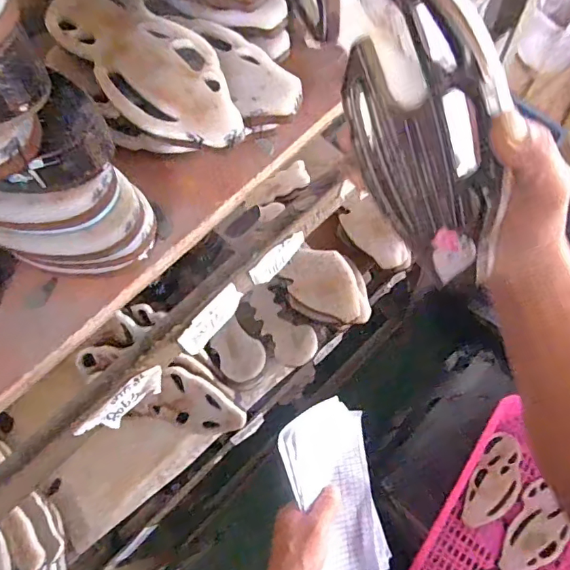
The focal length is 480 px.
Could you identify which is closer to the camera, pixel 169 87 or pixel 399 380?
pixel 169 87

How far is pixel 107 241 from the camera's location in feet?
1.255

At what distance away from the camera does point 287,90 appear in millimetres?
454

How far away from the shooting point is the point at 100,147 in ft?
1.137

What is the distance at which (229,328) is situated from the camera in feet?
2.672

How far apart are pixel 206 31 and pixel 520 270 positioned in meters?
0.388

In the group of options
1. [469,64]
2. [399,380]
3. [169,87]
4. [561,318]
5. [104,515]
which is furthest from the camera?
[399,380]

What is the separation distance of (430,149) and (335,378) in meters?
1.073

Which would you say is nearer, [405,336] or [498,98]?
[498,98]

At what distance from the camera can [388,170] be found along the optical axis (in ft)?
1.051

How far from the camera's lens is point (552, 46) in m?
1.507

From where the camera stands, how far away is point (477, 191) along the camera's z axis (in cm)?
27.7

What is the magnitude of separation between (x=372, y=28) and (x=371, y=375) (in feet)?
3.533

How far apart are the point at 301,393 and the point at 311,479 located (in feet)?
2.478

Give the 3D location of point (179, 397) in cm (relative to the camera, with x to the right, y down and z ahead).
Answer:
(-17.5, 19.3, 81.2)

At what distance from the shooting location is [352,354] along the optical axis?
130.1cm

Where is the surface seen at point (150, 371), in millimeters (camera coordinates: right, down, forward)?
(-118, 78, 430)

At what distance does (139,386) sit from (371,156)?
11.00 inches

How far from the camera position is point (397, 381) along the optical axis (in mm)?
1243

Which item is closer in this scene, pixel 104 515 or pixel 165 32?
pixel 165 32

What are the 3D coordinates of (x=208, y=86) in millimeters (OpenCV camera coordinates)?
(-65, -171, 431)

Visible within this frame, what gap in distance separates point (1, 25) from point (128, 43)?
21.3 cm

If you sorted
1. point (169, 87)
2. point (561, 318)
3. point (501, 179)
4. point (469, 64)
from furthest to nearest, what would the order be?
point (169, 87), point (561, 318), point (501, 179), point (469, 64)
